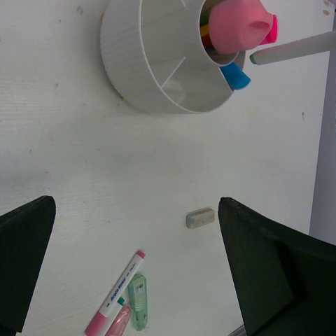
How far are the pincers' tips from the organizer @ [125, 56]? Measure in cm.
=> 15.8
